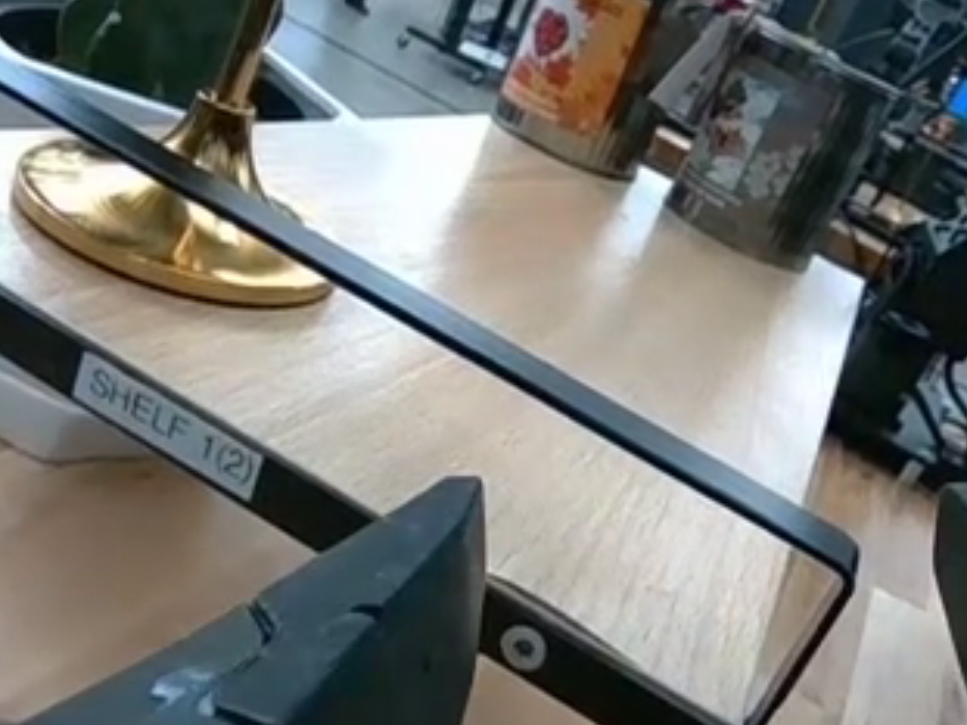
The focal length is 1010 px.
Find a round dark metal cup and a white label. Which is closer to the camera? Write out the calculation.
Round dark metal cup: at (614, 14), depth ≈ 43.9 cm
White label: at (116, 396), depth ≈ 16.8 cm
Comparison: 16.8 < 43.9
Closer: white label
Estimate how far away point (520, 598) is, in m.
0.15
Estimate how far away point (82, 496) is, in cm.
35.1
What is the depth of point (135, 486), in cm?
36.8
